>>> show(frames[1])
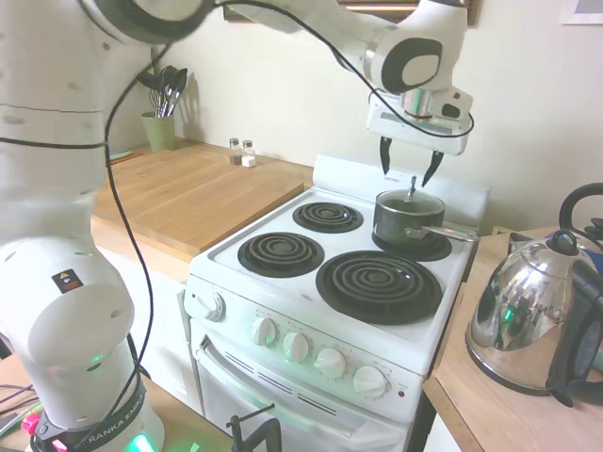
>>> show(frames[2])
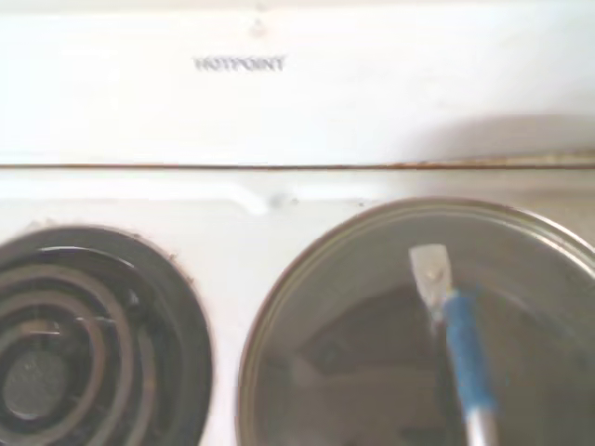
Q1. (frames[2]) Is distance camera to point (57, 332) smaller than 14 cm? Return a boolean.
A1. False

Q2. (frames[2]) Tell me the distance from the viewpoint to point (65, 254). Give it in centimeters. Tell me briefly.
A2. Roughly 35.5 cm.

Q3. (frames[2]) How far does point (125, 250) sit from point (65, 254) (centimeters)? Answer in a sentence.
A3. I get 4.0 cm.

